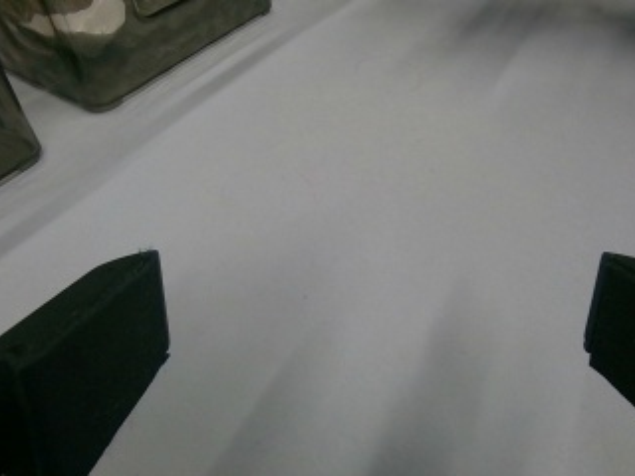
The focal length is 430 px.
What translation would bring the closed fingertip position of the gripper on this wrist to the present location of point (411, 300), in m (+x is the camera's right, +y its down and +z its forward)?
(0.020, 0.016, 0.045)

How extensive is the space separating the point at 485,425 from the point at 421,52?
0.228 metres

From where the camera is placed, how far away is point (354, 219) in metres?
0.181

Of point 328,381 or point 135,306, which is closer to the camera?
point 135,306

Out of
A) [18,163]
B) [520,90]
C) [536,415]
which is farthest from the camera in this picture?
[520,90]

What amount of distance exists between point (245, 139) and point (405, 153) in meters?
0.078

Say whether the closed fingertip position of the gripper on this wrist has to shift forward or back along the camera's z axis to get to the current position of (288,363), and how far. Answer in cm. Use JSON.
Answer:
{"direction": "forward", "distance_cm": 2.7}

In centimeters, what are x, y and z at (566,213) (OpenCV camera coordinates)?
(11.5, -1.1, 19.2)

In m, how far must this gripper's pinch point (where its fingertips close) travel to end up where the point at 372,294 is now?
0.048

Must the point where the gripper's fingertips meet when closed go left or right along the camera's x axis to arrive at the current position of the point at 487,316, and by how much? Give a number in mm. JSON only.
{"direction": "right", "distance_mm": 48}

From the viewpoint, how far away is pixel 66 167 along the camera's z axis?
0.616 ft

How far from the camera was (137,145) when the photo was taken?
0.199 meters

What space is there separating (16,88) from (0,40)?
2.2cm

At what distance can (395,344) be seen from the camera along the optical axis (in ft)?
0.481

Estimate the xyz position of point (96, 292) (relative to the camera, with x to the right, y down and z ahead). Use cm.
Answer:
(-3.7, 0.9, 7.3)

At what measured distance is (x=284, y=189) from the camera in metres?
0.189

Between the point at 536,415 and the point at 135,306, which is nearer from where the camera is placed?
the point at 135,306

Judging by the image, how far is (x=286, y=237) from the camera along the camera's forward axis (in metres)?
0.172

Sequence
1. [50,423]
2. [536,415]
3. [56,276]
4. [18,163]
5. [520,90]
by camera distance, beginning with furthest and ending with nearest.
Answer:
1. [520,90]
2. [18,163]
3. [56,276]
4. [536,415]
5. [50,423]

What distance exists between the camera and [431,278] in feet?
0.541

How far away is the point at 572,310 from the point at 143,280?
153 mm

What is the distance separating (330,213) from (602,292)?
11.9 centimetres

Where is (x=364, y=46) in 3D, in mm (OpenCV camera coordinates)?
(30, -122, 272)

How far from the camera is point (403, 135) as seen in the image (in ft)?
0.715

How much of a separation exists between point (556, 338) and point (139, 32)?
0.223 metres

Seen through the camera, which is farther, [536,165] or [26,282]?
[536,165]

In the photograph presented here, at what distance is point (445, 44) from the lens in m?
0.282
